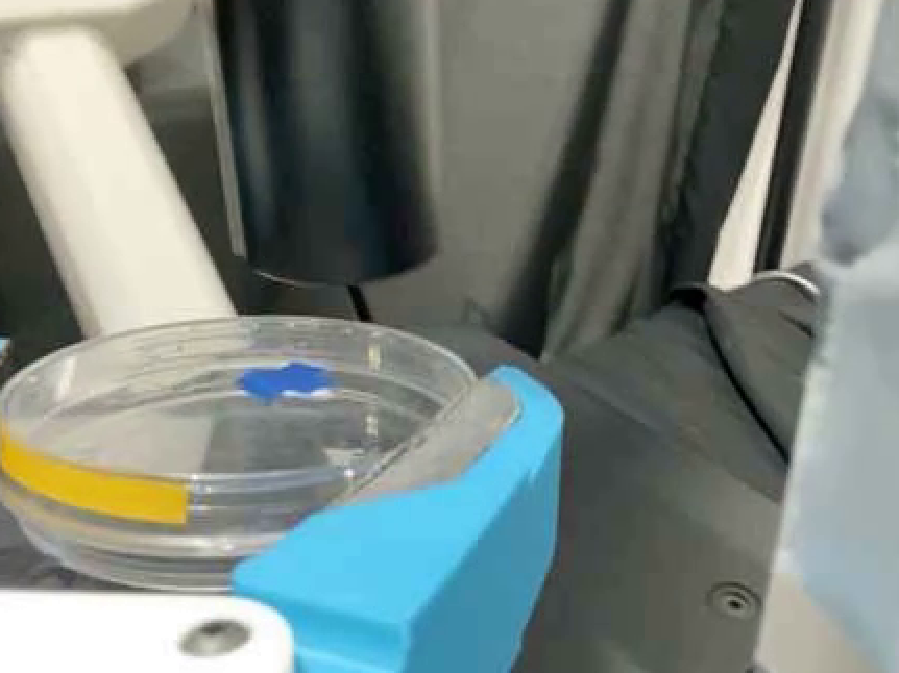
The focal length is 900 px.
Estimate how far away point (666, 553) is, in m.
0.230
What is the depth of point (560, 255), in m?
1.030
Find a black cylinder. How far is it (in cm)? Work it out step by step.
Pixel: (324, 3)
Endpoints: (224, 105), (436, 90)
Span in the image = sqrt((436 - 224)^2 + (105 - 90)^2) = 213 px
Physical span: about 4.2 cm
Depth = focal length * physical span / span in the image = 900 * 4.2 / 213 = 17.7 cm
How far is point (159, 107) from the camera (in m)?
0.742
